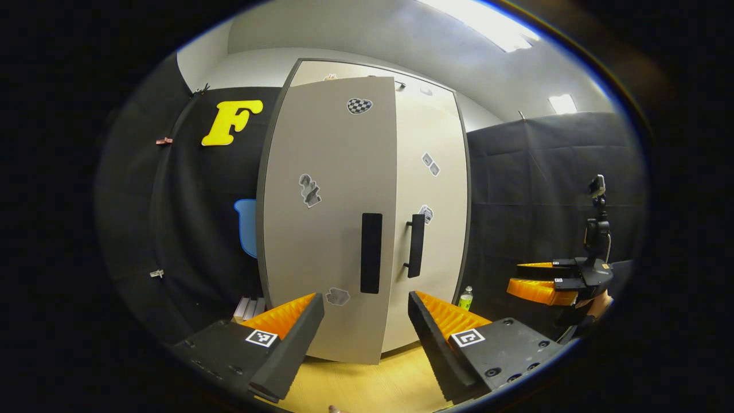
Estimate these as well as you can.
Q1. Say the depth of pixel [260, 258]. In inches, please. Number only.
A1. 13.7

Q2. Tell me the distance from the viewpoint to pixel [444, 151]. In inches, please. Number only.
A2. 18.6

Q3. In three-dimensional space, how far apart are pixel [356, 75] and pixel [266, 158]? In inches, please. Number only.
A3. 14.7

